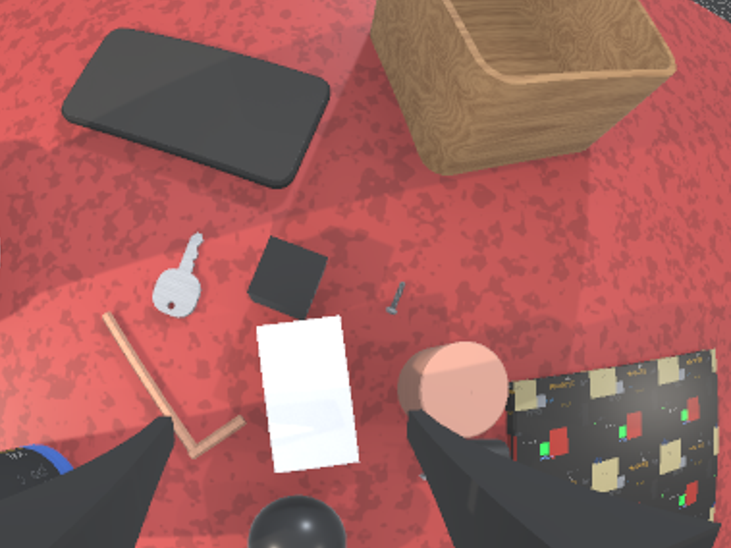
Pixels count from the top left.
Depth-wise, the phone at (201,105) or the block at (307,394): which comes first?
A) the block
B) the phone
A)
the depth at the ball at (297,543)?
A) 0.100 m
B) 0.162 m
B)
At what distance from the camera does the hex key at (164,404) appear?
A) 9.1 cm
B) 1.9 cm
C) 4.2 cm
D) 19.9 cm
D)
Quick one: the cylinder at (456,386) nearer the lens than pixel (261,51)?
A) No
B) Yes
B)
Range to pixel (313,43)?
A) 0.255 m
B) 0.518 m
A)
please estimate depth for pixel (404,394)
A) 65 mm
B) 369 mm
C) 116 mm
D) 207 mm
D)
